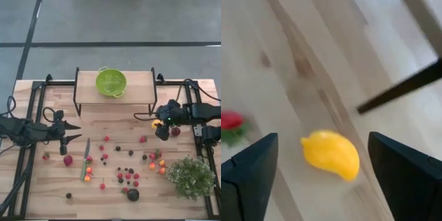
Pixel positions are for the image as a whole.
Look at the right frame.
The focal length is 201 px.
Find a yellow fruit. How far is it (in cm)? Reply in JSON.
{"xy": [330, 153], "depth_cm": 19.8}
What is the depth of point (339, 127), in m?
0.237
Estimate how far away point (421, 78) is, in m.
0.128
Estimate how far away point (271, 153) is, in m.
0.089
